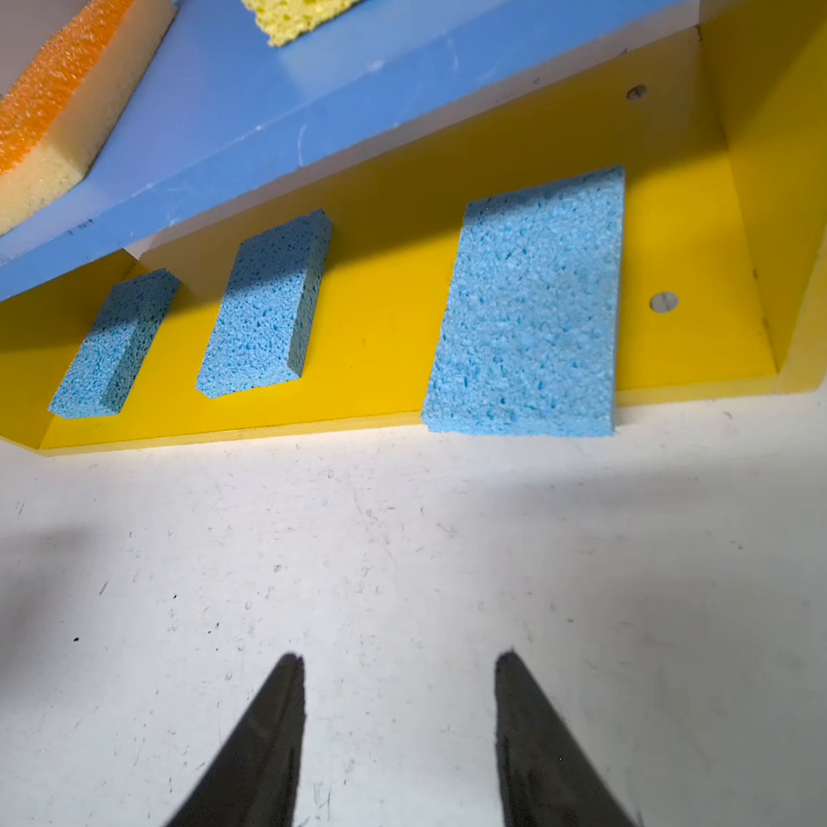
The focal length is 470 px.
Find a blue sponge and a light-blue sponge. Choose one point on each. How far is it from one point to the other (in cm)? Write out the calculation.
Blue sponge: at (522, 376), depth ≈ 18.8 cm
Light-blue sponge: at (93, 390), depth ≈ 35.1 cm
Gap across the image ≈ 27.9 cm
Depth gap = 35.1 - 18.8 = 16.3 cm
Distance = √(gap across the image² + depth gap²) = √(27.9² + 16.3²) = 32.3 cm
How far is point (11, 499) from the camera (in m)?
0.40
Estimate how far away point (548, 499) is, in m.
0.19
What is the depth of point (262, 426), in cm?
26.8
